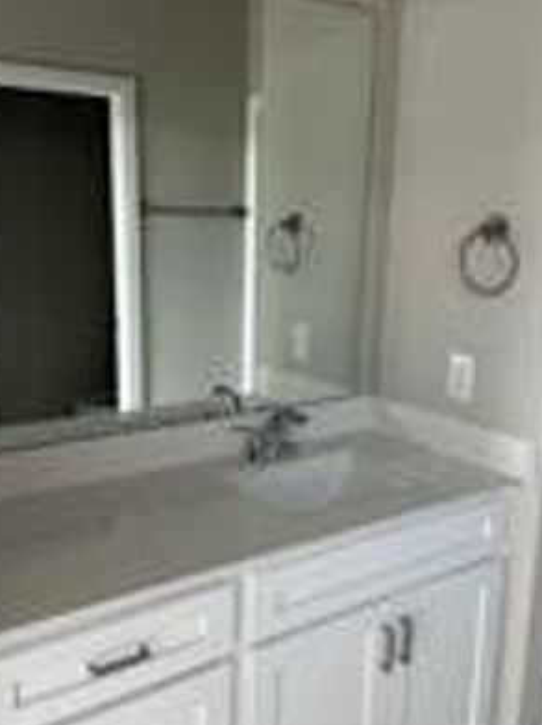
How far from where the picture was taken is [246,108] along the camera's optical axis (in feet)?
7.16

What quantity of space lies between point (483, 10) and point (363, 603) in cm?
142

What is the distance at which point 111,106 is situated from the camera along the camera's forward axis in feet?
6.31

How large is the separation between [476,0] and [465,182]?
1.39 ft

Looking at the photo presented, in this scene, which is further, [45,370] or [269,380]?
[269,380]

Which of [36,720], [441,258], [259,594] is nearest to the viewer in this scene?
[36,720]

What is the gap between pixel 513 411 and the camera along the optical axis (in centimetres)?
210

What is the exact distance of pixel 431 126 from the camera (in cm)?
226

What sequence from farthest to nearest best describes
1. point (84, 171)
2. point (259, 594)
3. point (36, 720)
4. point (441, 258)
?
1. point (441, 258)
2. point (84, 171)
3. point (259, 594)
4. point (36, 720)

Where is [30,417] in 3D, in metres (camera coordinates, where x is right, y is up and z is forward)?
(-0.53, -0.12, 1.87)

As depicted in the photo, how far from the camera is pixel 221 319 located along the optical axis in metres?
2.21

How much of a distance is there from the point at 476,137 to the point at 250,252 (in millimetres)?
631

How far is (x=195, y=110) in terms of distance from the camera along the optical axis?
2.08m

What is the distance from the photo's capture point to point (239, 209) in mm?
2216

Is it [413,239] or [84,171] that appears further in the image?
[413,239]

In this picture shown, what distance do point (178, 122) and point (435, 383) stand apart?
0.95 metres

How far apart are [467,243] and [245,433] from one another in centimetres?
74

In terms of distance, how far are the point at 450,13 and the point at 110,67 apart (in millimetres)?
877

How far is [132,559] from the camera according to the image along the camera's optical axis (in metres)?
1.52

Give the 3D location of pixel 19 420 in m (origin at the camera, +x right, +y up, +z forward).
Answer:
(-0.55, -0.13, 1.86)

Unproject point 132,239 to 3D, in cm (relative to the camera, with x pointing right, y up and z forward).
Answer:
(-32, 29, 200)

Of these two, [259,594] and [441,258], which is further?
[441,258]

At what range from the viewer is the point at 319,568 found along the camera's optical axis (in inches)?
66.6
